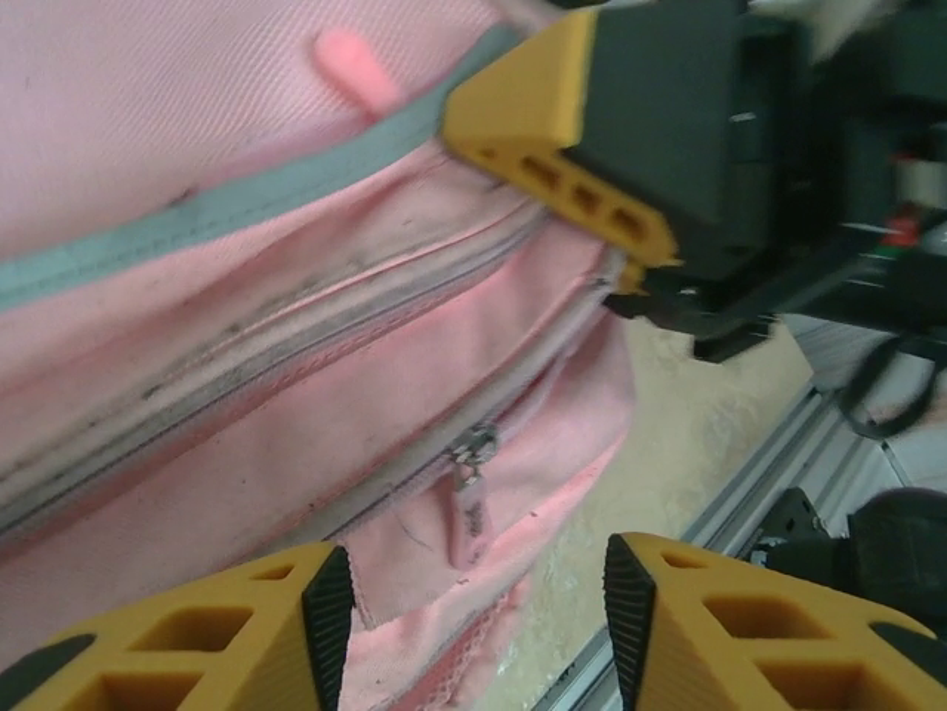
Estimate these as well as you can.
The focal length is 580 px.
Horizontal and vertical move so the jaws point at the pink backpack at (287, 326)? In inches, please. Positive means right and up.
[-1.5, 1.1]

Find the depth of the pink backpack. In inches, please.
4.5

